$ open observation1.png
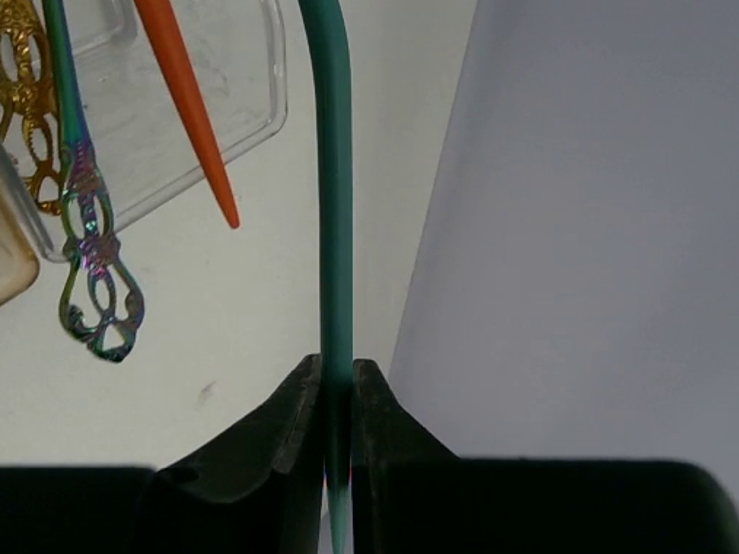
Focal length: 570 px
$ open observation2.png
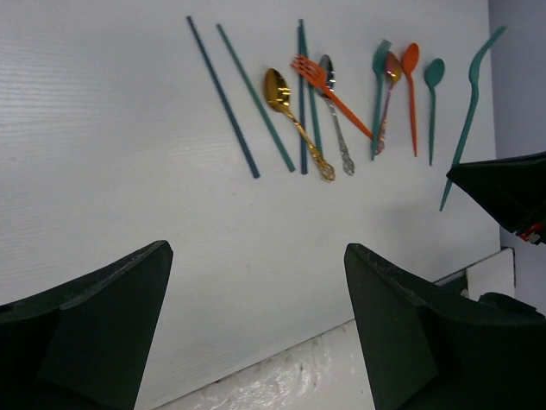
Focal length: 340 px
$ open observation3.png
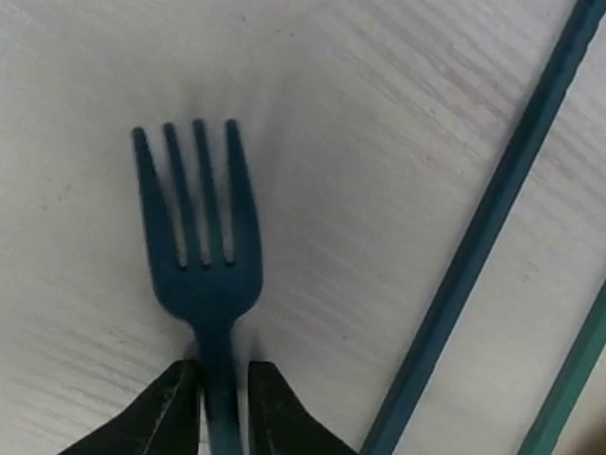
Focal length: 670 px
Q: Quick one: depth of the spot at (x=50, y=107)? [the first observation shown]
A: around 5.0 inches
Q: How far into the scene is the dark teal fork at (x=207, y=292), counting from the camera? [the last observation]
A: around 5.3 inches
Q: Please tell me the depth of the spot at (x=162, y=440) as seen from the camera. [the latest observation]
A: around 3.6 inches
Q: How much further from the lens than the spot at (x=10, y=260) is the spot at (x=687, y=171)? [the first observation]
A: around 10.3 inches
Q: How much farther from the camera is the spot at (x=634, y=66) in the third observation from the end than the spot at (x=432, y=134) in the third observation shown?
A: 9.5 inches
